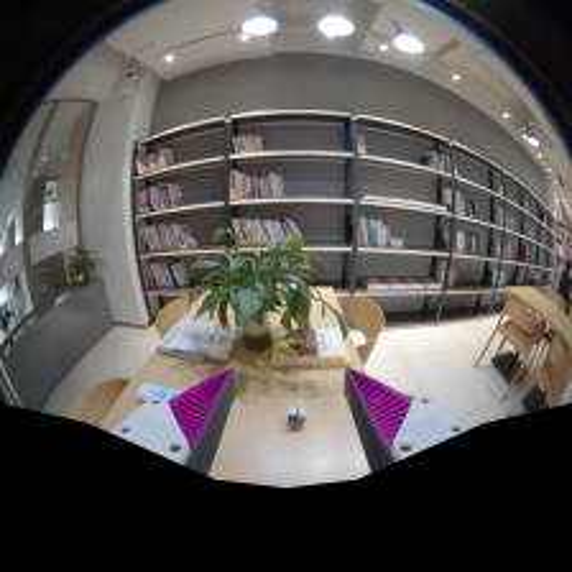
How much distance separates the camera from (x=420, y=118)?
1563 millimetres

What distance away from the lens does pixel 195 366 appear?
597mm

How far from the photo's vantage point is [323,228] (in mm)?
2144

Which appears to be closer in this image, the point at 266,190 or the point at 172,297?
the point at 266,190

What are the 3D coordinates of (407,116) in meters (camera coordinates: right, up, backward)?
(1.305, 1.828, -1.581)

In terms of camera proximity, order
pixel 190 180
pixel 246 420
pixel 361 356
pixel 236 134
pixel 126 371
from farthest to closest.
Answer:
pixel 190 180 → pixel 236 134 → pixel 126 371 → pixel 361 356 → pixel 246 420

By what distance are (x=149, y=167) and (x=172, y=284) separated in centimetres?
132.5

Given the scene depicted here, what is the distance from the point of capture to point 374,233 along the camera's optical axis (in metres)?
1.935

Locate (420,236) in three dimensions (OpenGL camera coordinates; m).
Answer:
(1.439, 0.530, -2.060)

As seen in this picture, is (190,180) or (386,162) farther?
(190,180)

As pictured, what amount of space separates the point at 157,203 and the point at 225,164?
33.40 inches

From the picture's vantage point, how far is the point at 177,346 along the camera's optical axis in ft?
2.092

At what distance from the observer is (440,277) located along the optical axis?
2.035 meters

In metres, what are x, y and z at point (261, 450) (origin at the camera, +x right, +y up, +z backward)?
(-0.049, -0.330, -0.352)

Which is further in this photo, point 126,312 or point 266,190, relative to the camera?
point 126,312

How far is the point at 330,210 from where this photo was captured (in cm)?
207.3

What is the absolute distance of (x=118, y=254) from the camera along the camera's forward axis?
1892 mm

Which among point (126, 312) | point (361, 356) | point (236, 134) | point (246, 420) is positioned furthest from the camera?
point (126, 312)

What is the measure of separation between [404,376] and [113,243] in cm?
305.9

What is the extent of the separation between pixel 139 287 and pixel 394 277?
281.0cm

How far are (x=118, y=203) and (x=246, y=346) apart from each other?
217.1cm

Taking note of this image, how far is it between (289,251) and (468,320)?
2.732 metres

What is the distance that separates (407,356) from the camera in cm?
168.1
